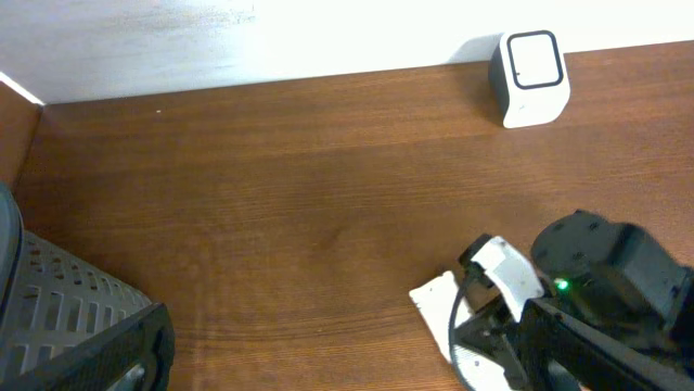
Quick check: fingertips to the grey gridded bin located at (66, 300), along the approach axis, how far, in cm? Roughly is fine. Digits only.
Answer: 14
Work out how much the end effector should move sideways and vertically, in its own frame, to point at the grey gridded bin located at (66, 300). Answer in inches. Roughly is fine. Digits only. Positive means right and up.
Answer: (-9, -5)
